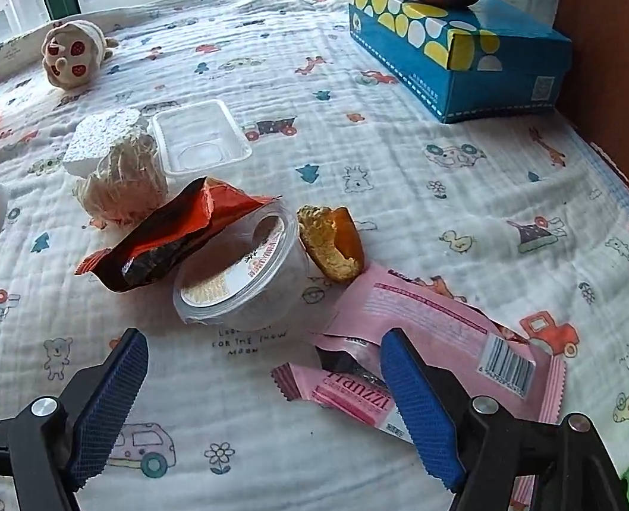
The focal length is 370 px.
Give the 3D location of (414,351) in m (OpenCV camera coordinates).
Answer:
(0.031, 0.029, 0.106)

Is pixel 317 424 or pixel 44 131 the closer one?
pixel 317 424

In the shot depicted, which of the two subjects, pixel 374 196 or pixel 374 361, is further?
pixel 374 196

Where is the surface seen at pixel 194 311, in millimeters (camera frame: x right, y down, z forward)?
(-50, 24, 146)

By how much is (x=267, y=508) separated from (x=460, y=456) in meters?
0.10

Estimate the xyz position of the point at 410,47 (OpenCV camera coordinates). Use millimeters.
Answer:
(90, -179, 276)

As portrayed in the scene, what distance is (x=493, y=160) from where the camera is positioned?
0.26 m

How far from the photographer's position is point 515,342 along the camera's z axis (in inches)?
6.00

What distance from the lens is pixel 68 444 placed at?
59 mm

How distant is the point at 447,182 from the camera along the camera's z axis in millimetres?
241

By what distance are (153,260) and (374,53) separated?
33.5 centimetres

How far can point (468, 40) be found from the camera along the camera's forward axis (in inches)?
8.60

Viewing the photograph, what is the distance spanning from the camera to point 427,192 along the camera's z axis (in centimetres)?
23.6

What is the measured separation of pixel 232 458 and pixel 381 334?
8.3 cm

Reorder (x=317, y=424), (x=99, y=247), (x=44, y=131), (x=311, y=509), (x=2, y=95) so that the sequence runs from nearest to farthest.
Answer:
1. (x=311, y=509)
2. (x=317, y=424)
3. (x=99, y=247)
4. (x=44, y=131)
5. (x=2, y=95)

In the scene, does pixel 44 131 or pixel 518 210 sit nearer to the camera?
pixel 518 210

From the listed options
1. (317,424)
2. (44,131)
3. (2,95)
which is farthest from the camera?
(2,95)

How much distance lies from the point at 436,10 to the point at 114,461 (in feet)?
1.25

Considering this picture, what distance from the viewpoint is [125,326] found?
0.17 m

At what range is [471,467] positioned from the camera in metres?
0.06

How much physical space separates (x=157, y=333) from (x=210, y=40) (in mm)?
397

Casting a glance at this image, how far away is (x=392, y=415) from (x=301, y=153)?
0.19 m

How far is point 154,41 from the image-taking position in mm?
418
